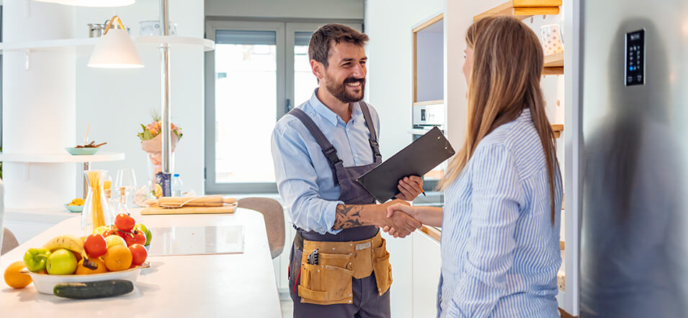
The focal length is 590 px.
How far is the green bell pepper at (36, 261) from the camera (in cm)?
132.6
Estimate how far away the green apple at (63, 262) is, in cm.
132.1
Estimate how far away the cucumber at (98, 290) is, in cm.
131.1
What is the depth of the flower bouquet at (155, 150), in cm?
338.7
